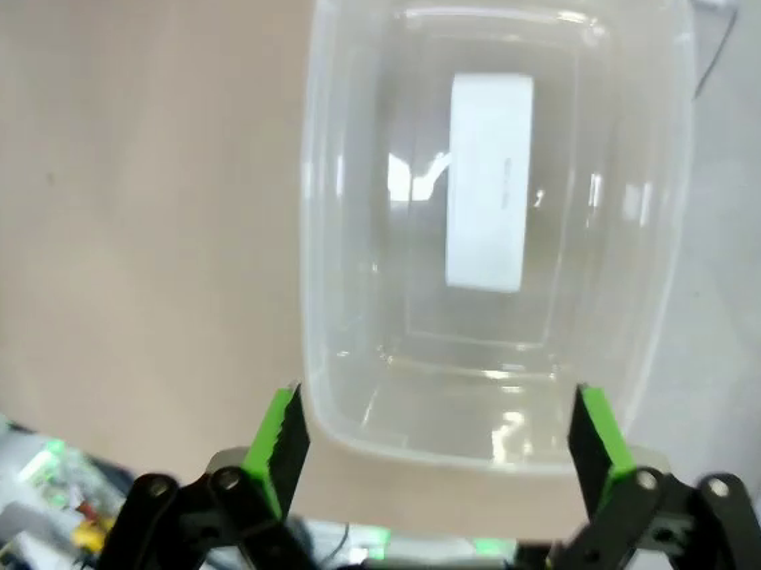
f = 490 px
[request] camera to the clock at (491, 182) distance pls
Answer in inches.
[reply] 11.0 inches
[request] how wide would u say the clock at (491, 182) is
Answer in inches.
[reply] 1.8 inches
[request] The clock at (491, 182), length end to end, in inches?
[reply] 5.2 inches
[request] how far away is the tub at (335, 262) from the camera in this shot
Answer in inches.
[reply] 11.9 inches
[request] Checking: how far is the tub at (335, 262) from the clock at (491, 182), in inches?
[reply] 4.3 inches
